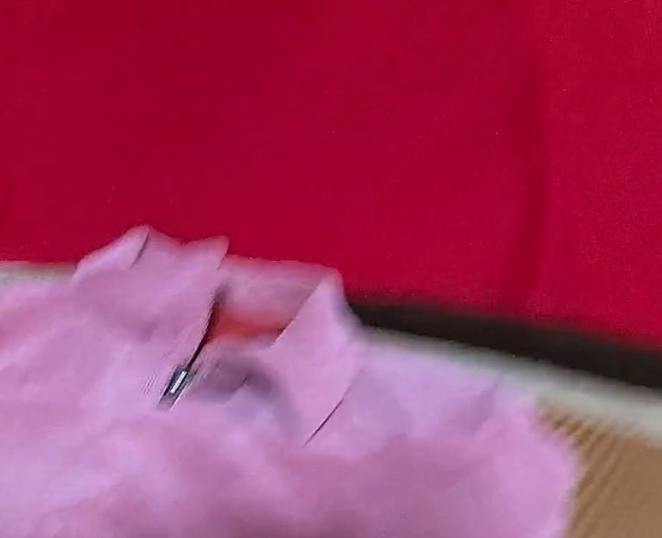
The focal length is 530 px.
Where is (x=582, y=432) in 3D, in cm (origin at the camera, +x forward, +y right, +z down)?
(30.4, 16.6, 9.2)

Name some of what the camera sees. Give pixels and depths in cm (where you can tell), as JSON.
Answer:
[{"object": "pink zip-neck pullover", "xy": [136, 493], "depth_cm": 21.7}, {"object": "big red cushion", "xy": [221, 66]}]

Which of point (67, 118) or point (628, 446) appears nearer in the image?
point (628, 446)

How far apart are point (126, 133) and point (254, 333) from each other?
0.24 metres

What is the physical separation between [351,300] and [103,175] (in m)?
0.24

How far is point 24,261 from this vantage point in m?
0.43

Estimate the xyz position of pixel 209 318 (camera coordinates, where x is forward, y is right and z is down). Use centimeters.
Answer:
(33.8, -7.8, 3.2)

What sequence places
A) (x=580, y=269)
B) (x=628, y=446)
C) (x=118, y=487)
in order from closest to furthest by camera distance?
(x=118, y=487), (x=628, y=446), (x=580, y=269)

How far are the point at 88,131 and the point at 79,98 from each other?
3.7 centimetres

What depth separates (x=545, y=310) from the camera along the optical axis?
1.385 feet

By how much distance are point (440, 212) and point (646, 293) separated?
7.84 inches

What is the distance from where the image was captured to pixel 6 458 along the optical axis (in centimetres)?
22.3

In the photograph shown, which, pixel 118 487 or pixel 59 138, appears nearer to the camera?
pixel 118 487

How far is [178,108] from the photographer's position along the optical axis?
444mm

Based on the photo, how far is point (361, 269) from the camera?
43.7 centimetres

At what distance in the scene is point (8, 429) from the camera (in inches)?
9.44

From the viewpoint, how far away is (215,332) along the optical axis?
0.33m

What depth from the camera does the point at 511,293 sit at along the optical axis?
1.402 feet
